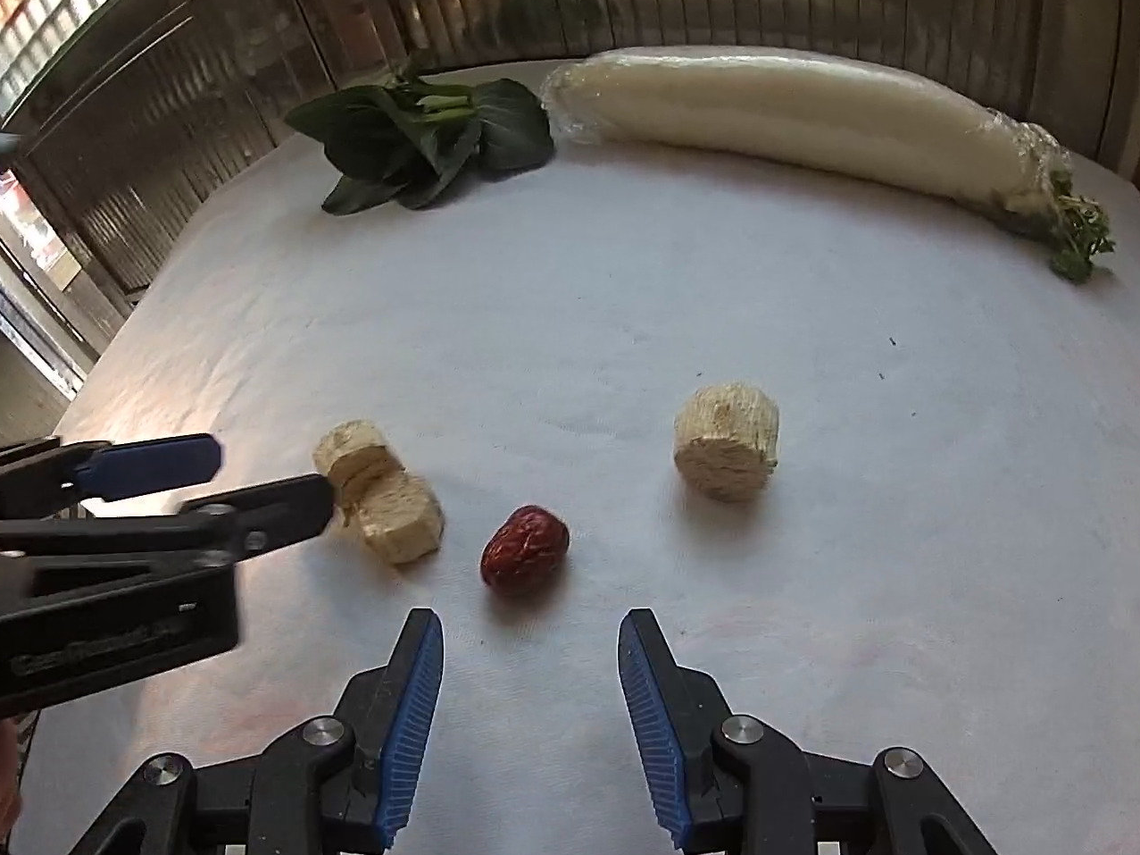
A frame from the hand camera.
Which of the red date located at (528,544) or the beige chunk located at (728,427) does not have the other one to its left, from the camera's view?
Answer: the red date
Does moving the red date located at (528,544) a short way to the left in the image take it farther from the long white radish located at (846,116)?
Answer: yes
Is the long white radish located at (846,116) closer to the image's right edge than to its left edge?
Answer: yes
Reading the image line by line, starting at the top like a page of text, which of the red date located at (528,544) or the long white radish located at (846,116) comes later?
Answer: the red date
